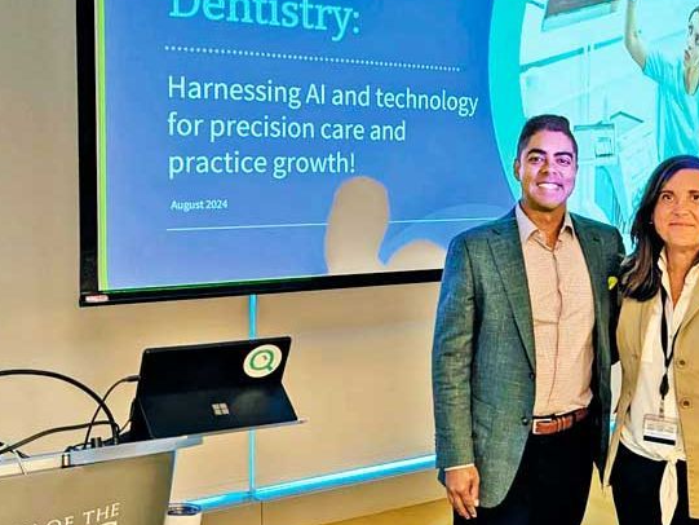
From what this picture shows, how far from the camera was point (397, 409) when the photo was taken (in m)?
3.89

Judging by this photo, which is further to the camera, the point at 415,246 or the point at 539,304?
the point at 415,246

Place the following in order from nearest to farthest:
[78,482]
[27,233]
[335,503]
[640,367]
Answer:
1. [78,482]
2. [640,367]
3. [27,233]
4. [335,503]

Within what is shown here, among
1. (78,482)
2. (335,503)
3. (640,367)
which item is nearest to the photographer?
(78,482)

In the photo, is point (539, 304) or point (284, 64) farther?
point (284, 64)

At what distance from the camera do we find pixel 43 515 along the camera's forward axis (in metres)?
1.06

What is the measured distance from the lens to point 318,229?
130 inches

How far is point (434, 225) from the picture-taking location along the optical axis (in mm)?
3607

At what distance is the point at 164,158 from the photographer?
298 centimetres

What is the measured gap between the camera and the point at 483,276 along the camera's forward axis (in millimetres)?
2120

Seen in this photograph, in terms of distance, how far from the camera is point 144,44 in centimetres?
291

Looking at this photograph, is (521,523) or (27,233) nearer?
(521,523)

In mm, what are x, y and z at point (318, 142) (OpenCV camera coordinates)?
(-115, -443, 3291)

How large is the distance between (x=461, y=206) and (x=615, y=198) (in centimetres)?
88

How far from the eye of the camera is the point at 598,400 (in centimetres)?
224

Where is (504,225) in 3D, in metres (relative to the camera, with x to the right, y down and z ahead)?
(0.38, -0.09, 2.19)

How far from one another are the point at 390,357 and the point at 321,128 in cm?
110

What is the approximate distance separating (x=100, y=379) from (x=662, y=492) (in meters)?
2.04

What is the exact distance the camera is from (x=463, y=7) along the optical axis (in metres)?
3.57

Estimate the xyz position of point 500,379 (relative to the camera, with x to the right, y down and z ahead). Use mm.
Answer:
(361, 279, 2116)

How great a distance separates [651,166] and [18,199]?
9.29ft

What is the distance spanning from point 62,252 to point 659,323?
6.74ft

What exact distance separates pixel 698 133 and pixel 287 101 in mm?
2201
